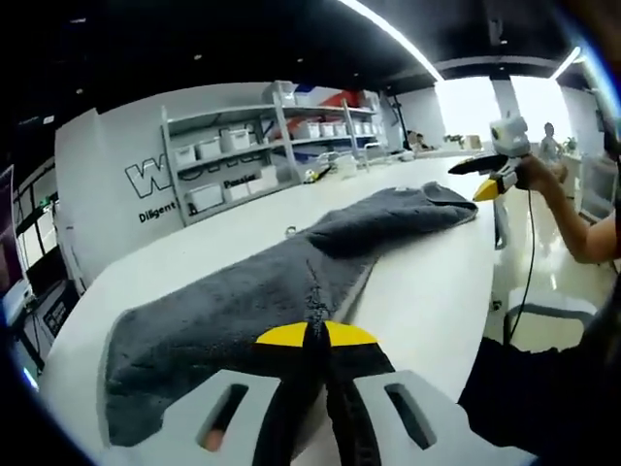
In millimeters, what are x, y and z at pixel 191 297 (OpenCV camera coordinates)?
(-167, 89, 234)

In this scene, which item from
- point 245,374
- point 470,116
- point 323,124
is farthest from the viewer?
point 470,116

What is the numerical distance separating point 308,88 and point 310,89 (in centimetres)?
8.2

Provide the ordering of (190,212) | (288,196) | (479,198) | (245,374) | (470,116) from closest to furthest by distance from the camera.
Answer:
(245,374) → (479,198) → (288,196) → (190,212) → (470,116)

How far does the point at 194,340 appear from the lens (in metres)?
0.152

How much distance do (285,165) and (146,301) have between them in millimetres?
2794

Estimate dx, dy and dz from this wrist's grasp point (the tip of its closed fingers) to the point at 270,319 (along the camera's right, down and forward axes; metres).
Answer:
(-0.035, 0.025, 0.039)

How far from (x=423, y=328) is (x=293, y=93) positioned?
10.805 feet

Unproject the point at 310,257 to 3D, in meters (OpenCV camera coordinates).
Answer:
(-0.006, 0.035, 0.275)

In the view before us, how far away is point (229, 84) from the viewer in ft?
7.912

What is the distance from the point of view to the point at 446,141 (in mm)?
2744

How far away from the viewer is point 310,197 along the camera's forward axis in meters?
0.770

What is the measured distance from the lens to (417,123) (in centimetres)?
510.9

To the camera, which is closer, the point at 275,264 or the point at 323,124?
the point at 275,264

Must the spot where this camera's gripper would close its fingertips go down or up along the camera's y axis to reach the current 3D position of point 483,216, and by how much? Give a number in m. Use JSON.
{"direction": "up", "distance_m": 0.076}

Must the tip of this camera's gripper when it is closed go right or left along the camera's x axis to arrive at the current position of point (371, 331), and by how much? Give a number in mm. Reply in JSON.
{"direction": "right", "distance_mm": 46}

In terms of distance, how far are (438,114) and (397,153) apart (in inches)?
190.35

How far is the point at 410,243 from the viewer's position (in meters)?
0.256

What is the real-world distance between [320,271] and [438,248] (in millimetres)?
150

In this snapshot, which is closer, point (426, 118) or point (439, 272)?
point (439, 272)

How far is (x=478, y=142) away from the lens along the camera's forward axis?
7.915ft

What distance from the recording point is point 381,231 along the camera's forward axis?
0.279 meters

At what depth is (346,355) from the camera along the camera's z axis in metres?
0.079

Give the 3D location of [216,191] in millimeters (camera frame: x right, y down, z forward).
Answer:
(-1167, -482, 2243)

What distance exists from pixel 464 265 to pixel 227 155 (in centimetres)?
237.8

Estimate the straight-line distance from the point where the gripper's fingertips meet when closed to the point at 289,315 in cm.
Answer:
4.6

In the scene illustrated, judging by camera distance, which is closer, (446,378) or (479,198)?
(446,378)
